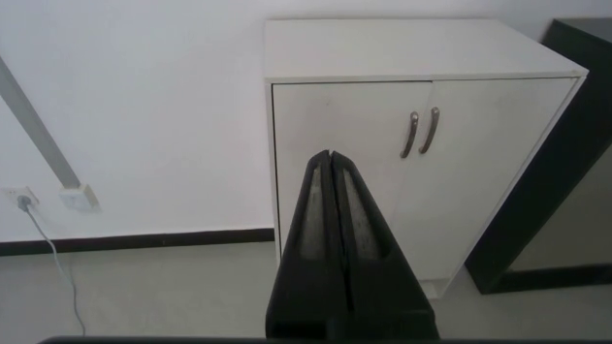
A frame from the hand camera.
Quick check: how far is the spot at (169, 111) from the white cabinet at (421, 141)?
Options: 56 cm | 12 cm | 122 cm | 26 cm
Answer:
56 cm
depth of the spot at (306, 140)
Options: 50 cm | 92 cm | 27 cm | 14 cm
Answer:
50 cm
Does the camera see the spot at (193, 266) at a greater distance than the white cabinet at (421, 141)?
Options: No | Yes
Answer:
Yes
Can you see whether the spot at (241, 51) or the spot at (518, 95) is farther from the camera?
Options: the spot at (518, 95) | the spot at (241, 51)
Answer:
the spot at (241, 51)
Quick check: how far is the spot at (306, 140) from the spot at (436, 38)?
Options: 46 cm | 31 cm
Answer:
31 cm
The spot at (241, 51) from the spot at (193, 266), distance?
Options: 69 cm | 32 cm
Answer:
69 cm
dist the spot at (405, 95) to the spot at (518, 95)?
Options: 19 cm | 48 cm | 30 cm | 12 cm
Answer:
19 cm
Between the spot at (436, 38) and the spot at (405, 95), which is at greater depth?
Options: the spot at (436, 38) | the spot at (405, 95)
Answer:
the spot at (436, 38)
